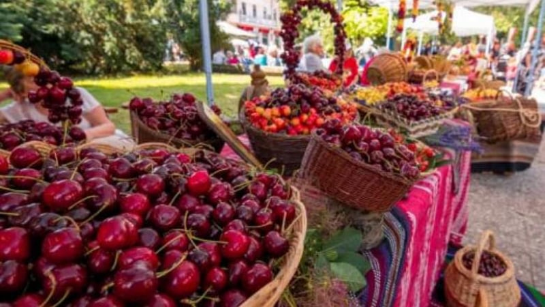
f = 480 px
From point column 339, row 207 to the wicker basket at column 351, row 179 it is 89 mm.
The estimated depth of the basket rim at column 361, row 163 from the camera is 1093 mm.
Looking through the camera, the pile of red cherry at column 372, row 148 is about 1153 mm away.
In the comparison between point column 82, row 260 and the basket of cherry at column 362, row 165, the closer to the camera is point column 82, row 260.
